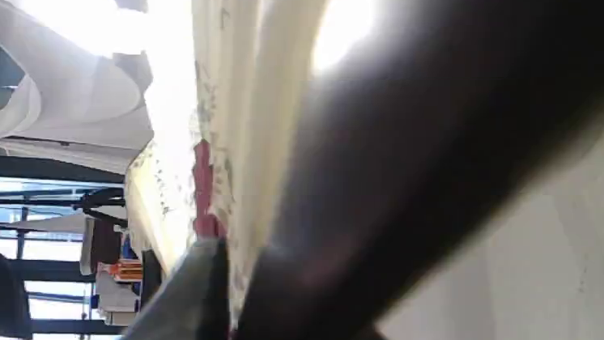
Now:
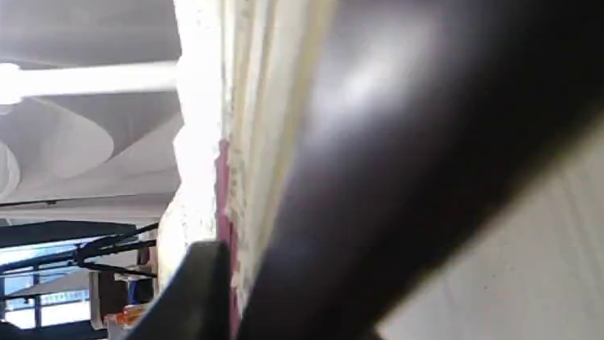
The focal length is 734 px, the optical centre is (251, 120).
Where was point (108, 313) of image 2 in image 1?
[99, 262]
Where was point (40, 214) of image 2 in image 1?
[43, 152]
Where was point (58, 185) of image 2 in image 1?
[76, 128]
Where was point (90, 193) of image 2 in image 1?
[104, 141]
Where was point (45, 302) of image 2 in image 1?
[32, 236]
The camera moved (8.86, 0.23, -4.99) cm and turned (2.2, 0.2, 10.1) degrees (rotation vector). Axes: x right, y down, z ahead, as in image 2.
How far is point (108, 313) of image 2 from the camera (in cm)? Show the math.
In image 1: (99, 262)
Lens distortion: small
Corrected for the turn = (99, 262) rotated by (-2.2, -0.2, -10.1) degrees = (125, 316)
Shift in x = 125 - 108 = 17 px
Pixels from centre = 125 - 251 = -126 px
Depth = (focal length · move right - pixels from centre · move ahead) / shift = (734 · 8.86 - (-126) · (-4.99)) / 17 = (6503.24 - 628.74) / 17 = 5874.5 / 17 = 345.6 cm
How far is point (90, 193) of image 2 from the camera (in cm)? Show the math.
In image 1: (104, 141)
Lens distortion: small
Corrected for the turn = (104, 141) rotated by (-2.2, -0.2, -10.1) degrees = (109, 195)
Shift in x = 109 - 90 = 19 px
Pixels from centre = 109 - 251 = -142 px
Depth = (focal length · move right - pixels from centre · move ahead) / shift = (734 · 8.86 - (-142) · (-4.99)) / 19 = (6503.24 - 708.58) / 19 = 5794.66 / 19 = 305.0 cm
